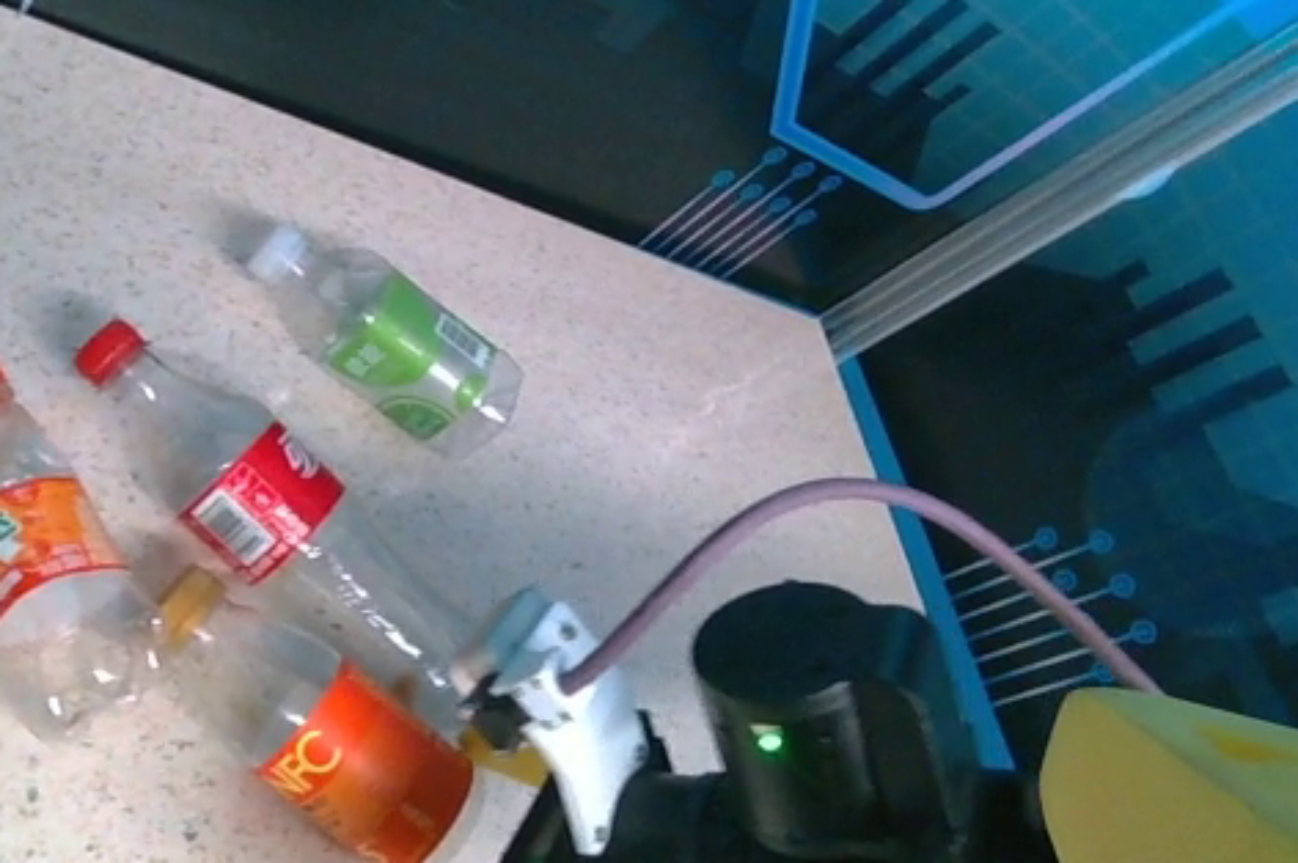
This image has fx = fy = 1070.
Question: If the robot picked up the orange-capped bottle at [28, 553], which horizontal direction would it need to carry it to reach the red-labelled bottle at [262, 498]?
A) left
B) right
Answer: B) right

Question: To head to the green-labelled bottle at [413, 347], should the orange-capped bottle at [28, 553] move down or up in the image?
A) up
B) down
Answer: A) up

Question: Which direction in the image, down or up, should the red-labelled bottle at [262, 498] be moved toward the green-labelled bottle at [413, 347]?
A) up
B) down
Answer: A) up

Question: If the gripper picked up the orange-capped bottle at [28, 553], would it bring it closer to the camera or farther from the camera to place it at the green-labelled bottle at [413, 347]?
A) closer
B) farther
Answer: B) farther

Question: In terms of the image's left and right, which way does the green-labelled bottle at [413, 347] go to reach the orange-capped bottle at [28, 553]?
A) left
B) right
Answer: A) left

Question: Is the green-labelled bottle at [413, 347] more than 2.6 cm wide?
A) Yes
B) No
Answer: A) Yes

